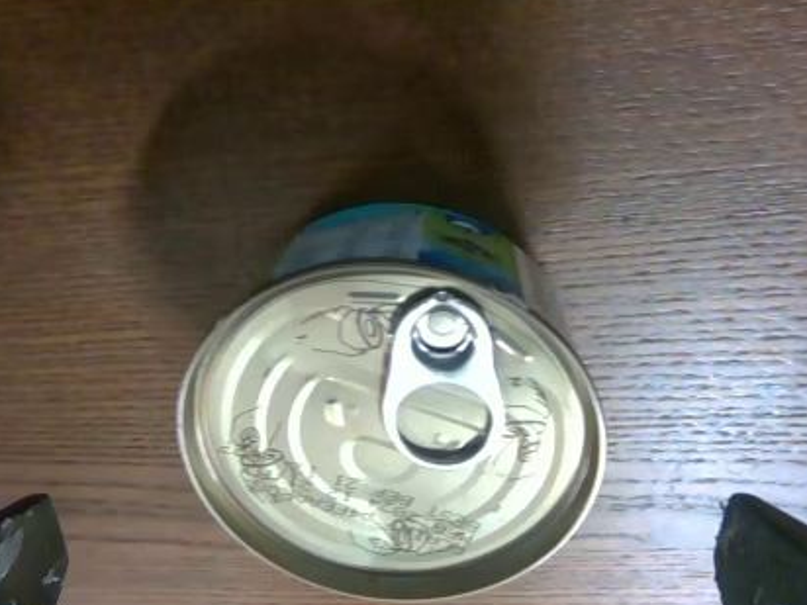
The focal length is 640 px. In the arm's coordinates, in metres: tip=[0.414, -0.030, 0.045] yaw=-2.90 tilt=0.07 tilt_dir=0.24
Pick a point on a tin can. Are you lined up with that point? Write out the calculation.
Tin can: pixel (392, 433)
Where the gripper would land: (401, 440)
Error right in the picture ≈ -0.002 m
Error up in the picture ≈ 0.001 m
Picture right, in the arm's axes = (cos(yaw), sin(yaw)) = (cos(-2.90), sin(-2.90)) = (-0.971, -0.239)
Picture up, in the arm's axes = (-sin(yaw), cos(yaw)) = (0.239, -0.971)
Move = error right × picture right + error up × picture up = -0.002 × (-0.971, -0.239) + 0.001 × (0.239, -0.971) = (0.002, 0.000) m
Goal = tip + move = (0.414, -0.030) + (0.002, 0.000) = (0.416, -0.030) m
Distance to move = √(0.002² + 0.000²) = 0.002 m
Lined up (within 0.02 m)? 0.002 < 0.02, so yes
